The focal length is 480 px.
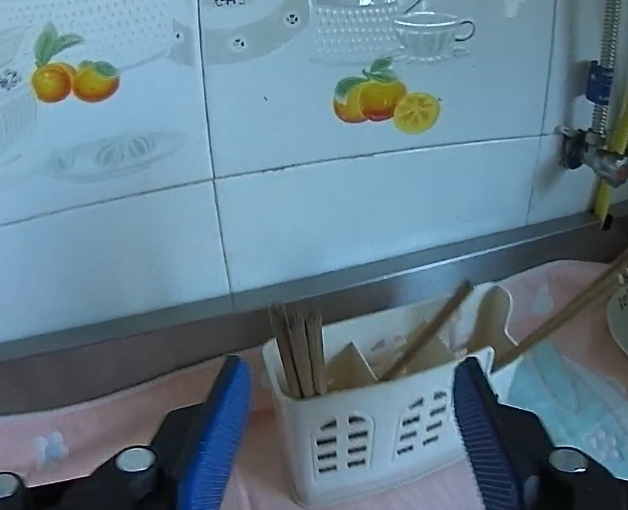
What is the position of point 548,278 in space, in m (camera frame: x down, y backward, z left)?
(0.028, -0.503, -0.270)

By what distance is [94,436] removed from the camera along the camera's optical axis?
0.383 metres

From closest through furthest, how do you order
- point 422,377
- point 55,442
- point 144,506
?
point 144,506 → point 422,377 → point 55,442

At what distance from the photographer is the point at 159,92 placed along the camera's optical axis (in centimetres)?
31.1

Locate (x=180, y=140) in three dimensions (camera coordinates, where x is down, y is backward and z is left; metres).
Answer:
(-0.083, -0.335, 0.099)

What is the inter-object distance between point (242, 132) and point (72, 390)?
26.9 cm

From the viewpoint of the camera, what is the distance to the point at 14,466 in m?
0.360

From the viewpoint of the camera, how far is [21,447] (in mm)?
365

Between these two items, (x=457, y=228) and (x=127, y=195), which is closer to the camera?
(x=127, y=195)

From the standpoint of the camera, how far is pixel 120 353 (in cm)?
37.9

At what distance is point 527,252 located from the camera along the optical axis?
0.481 metres

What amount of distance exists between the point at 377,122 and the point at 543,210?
0.244 m

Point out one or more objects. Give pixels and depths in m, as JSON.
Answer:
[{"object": "tiled wall", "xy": [347, 58], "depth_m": 0.343}, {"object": "white utensil caddy", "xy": [375, 428], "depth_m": 0.309}]

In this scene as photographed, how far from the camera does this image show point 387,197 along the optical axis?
16.53 inches

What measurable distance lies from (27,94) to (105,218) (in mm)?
114

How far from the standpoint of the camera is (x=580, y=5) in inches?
14.75

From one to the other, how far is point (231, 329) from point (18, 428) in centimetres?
23.4
